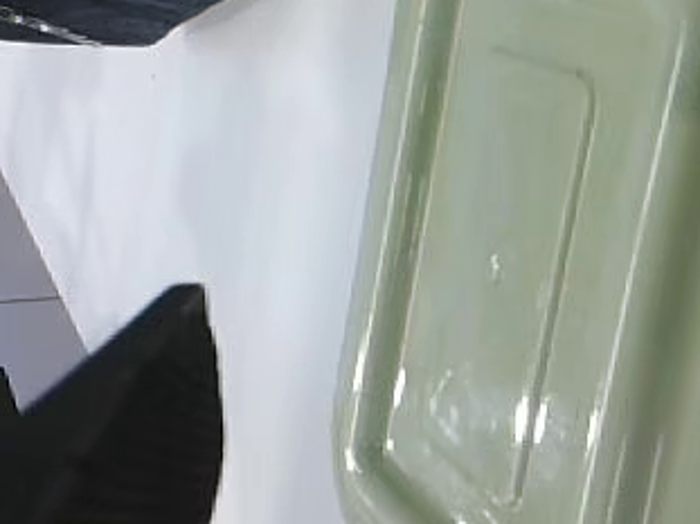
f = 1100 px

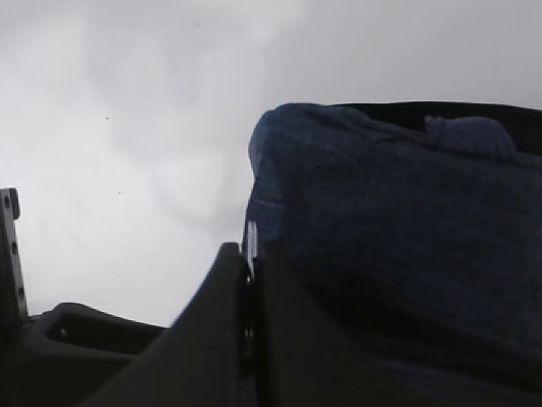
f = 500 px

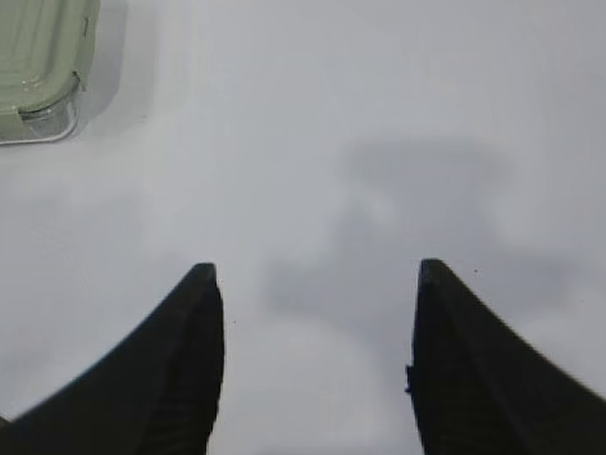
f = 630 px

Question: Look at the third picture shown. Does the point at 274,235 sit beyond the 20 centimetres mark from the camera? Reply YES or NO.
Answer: YES.

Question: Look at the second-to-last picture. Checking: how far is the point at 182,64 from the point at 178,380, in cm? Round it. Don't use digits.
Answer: Thirty-seven centimetres.

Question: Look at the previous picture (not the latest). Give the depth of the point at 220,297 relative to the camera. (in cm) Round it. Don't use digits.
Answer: Nine centimetres.

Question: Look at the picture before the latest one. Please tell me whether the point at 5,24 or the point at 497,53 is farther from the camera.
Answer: The point at 5,24.

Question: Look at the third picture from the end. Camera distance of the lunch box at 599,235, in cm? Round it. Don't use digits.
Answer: Sixteen centimetres.

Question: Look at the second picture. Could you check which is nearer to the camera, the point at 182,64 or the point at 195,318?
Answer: The point at 195,318.

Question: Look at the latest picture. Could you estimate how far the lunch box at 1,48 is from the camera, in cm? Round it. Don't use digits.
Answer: Thirty-seven centimetres.

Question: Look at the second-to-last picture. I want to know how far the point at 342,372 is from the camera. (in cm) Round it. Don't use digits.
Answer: Seven centimetres.

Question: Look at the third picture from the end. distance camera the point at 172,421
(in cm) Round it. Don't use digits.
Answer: Eleven centimetres.

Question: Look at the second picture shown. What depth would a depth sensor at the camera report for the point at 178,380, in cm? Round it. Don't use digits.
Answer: Seven centimetres.

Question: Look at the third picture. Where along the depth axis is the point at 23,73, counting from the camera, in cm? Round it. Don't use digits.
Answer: Thirty-six centimetres.

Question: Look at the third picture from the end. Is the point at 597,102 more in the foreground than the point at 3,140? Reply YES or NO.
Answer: YES.

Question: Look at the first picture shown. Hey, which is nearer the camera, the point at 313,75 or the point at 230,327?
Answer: The point at 313,75.

